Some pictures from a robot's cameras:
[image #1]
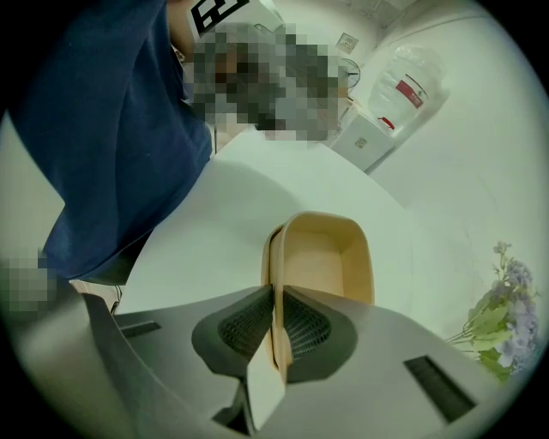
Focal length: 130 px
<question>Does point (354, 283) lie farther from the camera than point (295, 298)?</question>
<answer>Yes</answer>
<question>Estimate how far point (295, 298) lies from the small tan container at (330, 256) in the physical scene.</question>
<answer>~8.2 cm</answer>
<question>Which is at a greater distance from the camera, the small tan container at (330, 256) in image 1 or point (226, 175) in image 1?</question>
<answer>Farther: point (226, 175) in image 1</answer>
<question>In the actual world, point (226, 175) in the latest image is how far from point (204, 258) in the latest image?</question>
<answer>Somewhere around 14.5 cm.</answer>
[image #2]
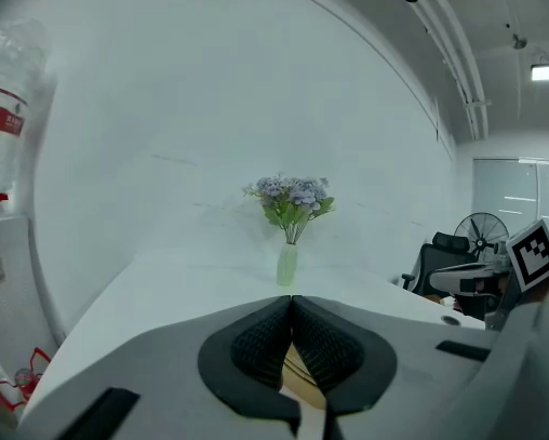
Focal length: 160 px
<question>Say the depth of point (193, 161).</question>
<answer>Somewhere near 44.0 cm.</answer>
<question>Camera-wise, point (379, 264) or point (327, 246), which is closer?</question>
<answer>I'd say point (327, 246).</answer>
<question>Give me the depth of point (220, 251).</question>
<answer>Somewhere near 50.8 cm.</answer>
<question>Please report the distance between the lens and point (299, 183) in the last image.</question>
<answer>42.2 cm.</answer>
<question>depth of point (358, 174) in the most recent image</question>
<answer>Estimated at 70.3 cm.</answer>
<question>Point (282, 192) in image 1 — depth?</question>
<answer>23.6 cm or so.</answer>
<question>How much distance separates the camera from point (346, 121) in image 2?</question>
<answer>63.7 cm, roughly.</answer>
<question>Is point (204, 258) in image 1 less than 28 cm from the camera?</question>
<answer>Yes</answer>
